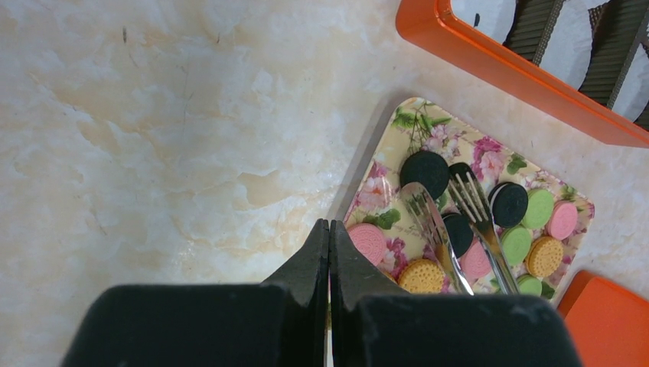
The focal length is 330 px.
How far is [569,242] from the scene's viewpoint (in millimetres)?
385

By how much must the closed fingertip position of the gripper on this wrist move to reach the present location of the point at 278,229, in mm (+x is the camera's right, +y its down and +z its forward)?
(-42, 18, 121)

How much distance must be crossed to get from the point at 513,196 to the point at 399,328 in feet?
1.13

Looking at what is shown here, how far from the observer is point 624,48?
297 mm

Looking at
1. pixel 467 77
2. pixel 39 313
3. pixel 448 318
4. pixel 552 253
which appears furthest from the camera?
pixel 552 253

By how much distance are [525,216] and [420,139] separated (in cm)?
15.5

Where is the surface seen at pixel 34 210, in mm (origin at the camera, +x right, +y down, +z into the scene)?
(-191, 17, 211)

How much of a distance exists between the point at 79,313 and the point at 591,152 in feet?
1.70

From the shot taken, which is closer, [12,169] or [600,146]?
[12,169]

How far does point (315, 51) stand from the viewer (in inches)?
9.74

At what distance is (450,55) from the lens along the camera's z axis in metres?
0.27

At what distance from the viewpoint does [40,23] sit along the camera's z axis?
0.628ft

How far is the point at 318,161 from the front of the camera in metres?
0.27

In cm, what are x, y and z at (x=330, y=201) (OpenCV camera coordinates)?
(0.0, 1.5, 28.0)

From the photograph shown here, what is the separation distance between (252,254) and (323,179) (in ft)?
0.27

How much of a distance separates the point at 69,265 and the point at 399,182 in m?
0.26

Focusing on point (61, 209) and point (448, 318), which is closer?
point (448, 318)

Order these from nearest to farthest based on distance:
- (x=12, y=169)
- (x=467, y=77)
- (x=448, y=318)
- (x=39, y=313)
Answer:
1. (x=448, y=318)
2. (x=12, y=169)
3. (x=39, y=313)
4. (x=467, y=77)

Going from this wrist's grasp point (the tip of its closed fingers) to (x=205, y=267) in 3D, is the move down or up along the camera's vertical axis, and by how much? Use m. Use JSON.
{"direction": "down", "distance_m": 0.046}

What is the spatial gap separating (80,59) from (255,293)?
239 millimetres

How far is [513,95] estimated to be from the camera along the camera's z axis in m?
0.32

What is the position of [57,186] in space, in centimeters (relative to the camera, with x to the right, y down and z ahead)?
(-17.7, 0.2, 21.2)

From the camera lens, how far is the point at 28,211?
0.688 ft

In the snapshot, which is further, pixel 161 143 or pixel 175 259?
pixel 175 259

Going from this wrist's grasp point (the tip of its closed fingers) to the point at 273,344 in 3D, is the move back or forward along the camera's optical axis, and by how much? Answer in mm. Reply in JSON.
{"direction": "back", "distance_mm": 118}

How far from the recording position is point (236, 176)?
0.816 ft

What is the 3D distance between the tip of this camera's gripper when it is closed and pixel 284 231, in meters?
0.13
